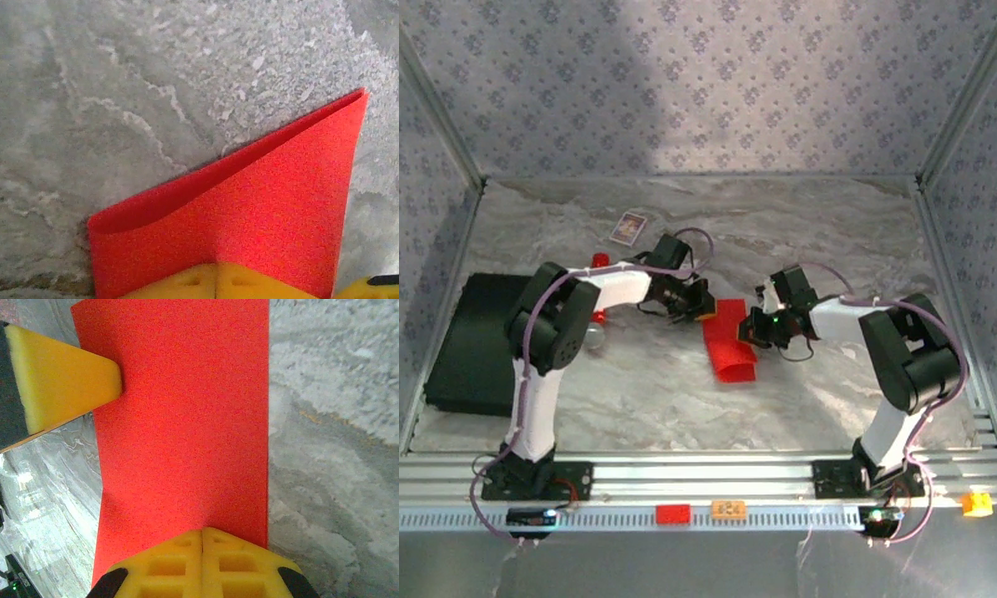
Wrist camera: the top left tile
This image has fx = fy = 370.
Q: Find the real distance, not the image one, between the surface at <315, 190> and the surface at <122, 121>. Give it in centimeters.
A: 8 centimeters
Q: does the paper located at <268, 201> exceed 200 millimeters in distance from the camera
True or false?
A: False
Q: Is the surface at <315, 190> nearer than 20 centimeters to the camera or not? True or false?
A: True
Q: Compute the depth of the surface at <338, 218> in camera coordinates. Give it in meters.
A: 0.14 meters
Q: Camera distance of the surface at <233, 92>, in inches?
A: 3 inches
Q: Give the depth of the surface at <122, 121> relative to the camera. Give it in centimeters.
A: 6 centimeters
